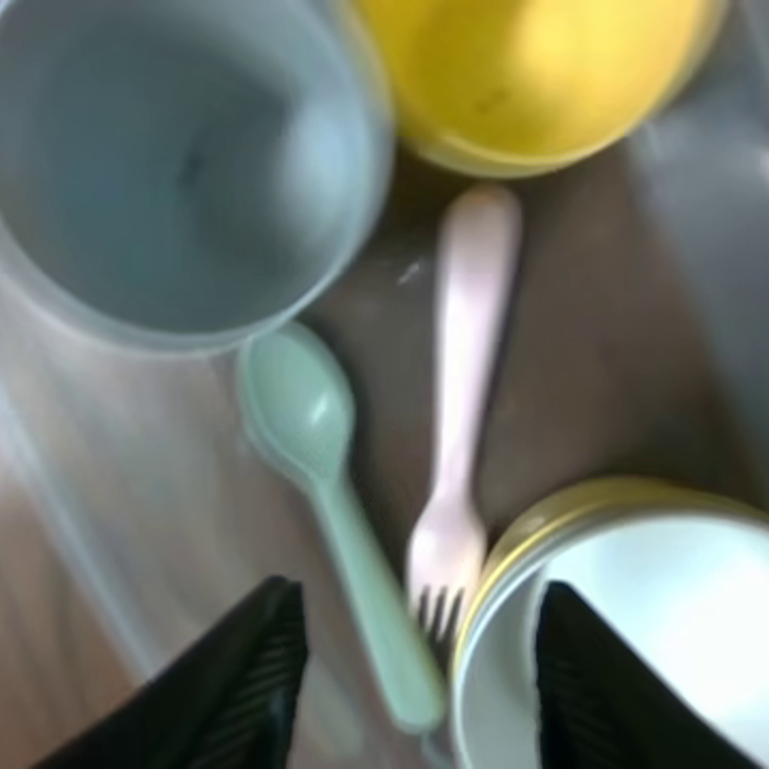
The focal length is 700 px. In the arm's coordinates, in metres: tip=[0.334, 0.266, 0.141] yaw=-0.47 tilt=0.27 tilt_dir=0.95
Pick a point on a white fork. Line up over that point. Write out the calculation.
White fork: at (477, 242)
Going straight down, the gripper lands at: (397, 411)
Gap right in the image ≈ 0.025 m
Gap up in the image ≈ 0.059 m
Image right, in the arm's axes = (cos(yaw), sin(yaw)) = (cos(-0.47), sin(-0.47)) = (0.892, -0.453)
Image up, in the arm's axes = (-sin(yaw), cos(yaw)) = (0.453, 0.892)
Move = gap right × image right + gap up × image up = 0.025 × (0.892, -0.453) + 0.059 × (0.453, 0.892) = (0.049, 0.041) m
New position = tip + move = (0.334, 0.266) + (0.049, 0.041) = (0.383, 0.307) m
Length of the move = √(0.049² + 0.041²) = 0.064 m
Lined up to begin with (within 0.02 m)? 0.064 ≥ 0.02, so no
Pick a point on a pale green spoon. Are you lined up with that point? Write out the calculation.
Pale green spoon: at (293, 383)
Going straight down, the gripper lands at: (397, 411)
Gap right in the image ≈ -0.037 m
Gap up in the image ≈ 0.010 m
Image right, in the arm's axes = (cos(yaw), sin(yaw)) = (cos(-0.47), sin(-0.47)) = (0.892, -0.453)
Image up, in the arm's axes = (-sin(yaw), cos(yaw)) = (0.453, 0.892)
Move = gap right × image right + gap up × image up = -0.037 × (0.892, -0.453) + 0.010 × (0.453, 0.892) = (-0.028, 0.026) m
New position = tip + move = (0.334, 0.266) + (-0.028, 0.026) = (0.306, 0.292) m
Length of the move = √((-0.028)² + 0.026²) = 0.038 m
Lined up (within 0.02 m)? 0.038 ≥ 0.02, so no
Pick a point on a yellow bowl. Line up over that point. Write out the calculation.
Yellow bowl: at (530, 77)
Going straight down, the gripper lands at: (397, 411)
Gap right in the image ≈ 0.036 m
Gap up in the image ≈ 0.103 m
Image right, in the arm's axes = (cos(yaw), sin(yaw)) = (cos(-0.47), sin(-0.47)) = (0.892, -0.453)
Image up, in the arm's axes = (-sin(yaw), cos(yaw)) = (0.453, 0.892)
Move = gap right × image right + gap up × image up = 0.036 × (0.892, -0.453) + 0.103 × (0.453, 0.892) = (0.079, 0.076) m
New position = tip + move = (0.334, 0.266) + (0.079, 0.076) = (0.413, 0.342) m
Length of the move = √(0.079² + 0.076²) = 0.110 m
Lined up to begin with (within 0.02 m)? 0.110 ≥ 0.02, so no
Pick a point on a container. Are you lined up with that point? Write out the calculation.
Container: at (733, 364)
Going straight down, the gripper lands at: (397, 411)
Gap right in the image ≈ 0.118 m
Gap up in the image ≈ 0.017 m
Image right, in the arm's axes = (cos(yaw), sin(yaw)) = (cos(-0.47), sin(-0.47)) = (0.892, -0.453)
Image up, in the arm's axes = (-sin(yaw), cos(yaw)) = (0.453, 0.892)
Move = gap right × image right + gap up × image up = 0.118 × (0.892, -0.453) + 0.017 × (0.453, 0.892) = (0.113, -0.038) m
New position = tip + move = (0.334, 0.266) + (0.113, -0.038) = (0.447, 0.228) m
Length of the move = √(0.113² + (-0.038)²) = 0.119 m
Lined up (within 0.02 m)? 0.119 ≥ 0.02, so no
